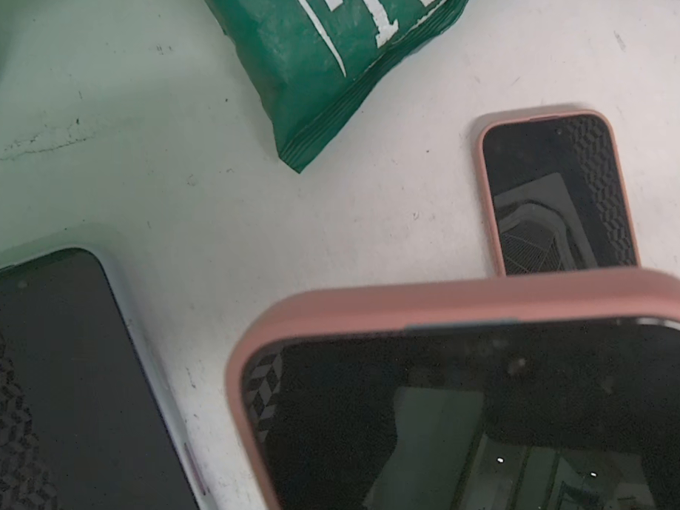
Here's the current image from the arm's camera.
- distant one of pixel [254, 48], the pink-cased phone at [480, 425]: pixel [254, 48]
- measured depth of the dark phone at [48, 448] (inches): 9
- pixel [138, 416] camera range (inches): 9
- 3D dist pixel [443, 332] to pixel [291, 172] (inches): 7
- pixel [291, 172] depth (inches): 9
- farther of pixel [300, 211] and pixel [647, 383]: pixel [300, 211]
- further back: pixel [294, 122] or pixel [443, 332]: pixel [294, 122]
